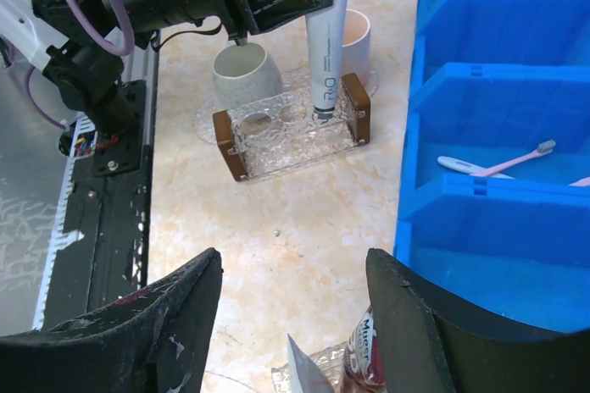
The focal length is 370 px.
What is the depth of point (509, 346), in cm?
4.9
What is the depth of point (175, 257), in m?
0.45
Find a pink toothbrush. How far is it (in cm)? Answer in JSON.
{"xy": [546, 147], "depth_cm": 43.0}
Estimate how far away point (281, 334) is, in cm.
38.6
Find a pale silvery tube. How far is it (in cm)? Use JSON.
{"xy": [326, 20], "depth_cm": 36.4}
